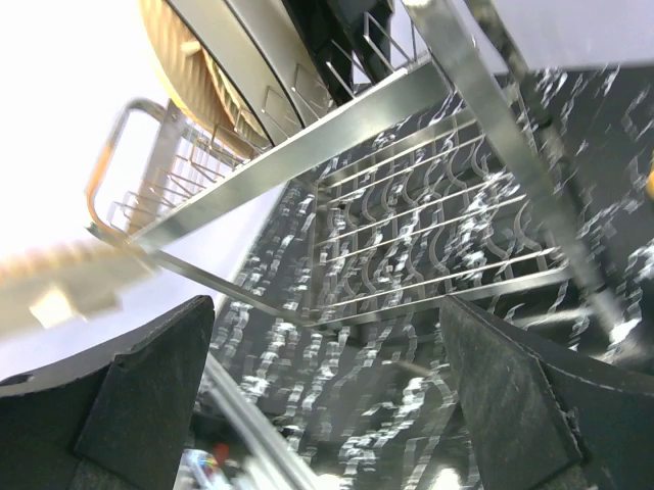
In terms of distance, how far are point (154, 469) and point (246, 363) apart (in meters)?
0.714

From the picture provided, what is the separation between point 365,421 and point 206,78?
0.480m

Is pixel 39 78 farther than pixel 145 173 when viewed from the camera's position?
Yes

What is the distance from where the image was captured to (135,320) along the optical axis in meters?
0.901

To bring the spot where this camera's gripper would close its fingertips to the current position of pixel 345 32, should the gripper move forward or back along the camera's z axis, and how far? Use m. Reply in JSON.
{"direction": "forward", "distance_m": 0.076}

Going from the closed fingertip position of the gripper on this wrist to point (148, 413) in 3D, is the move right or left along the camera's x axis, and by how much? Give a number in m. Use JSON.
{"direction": "left", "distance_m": 0.042}

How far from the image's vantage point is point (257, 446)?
0.675 meters

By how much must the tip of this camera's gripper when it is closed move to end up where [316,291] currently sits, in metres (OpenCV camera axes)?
(-0.025, 0.058, 0.584)

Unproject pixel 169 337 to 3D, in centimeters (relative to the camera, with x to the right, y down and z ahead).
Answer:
(-4.3, 2.4, 10.7)

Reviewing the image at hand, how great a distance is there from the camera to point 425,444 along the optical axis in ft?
1.626

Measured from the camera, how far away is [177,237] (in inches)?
15.47

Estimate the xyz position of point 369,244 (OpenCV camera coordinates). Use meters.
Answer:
(0.067, -0.008, 0.697)

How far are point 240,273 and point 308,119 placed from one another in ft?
2.278

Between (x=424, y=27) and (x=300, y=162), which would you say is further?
(x=300, y=162)

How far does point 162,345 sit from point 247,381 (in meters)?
0.703

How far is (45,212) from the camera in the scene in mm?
744

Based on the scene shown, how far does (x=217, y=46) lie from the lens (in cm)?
22.9

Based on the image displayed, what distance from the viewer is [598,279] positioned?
42.7 centimetres

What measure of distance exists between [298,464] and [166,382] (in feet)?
1.903

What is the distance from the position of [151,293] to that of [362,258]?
0.518 meters

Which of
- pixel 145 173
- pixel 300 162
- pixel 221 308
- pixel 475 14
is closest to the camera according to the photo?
pixel 300 162

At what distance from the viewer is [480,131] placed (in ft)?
2.090

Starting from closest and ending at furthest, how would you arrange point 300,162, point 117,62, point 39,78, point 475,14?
1. point 300,162
2. point 475,14
3. point 39,78
4. point 117,62

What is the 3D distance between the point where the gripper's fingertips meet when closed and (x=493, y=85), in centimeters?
17.0

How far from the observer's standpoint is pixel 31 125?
698 millimetres

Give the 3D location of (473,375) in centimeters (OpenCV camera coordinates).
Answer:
(4.1, 3.6, 11.5)

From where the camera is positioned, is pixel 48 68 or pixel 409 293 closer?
pixel 409 293
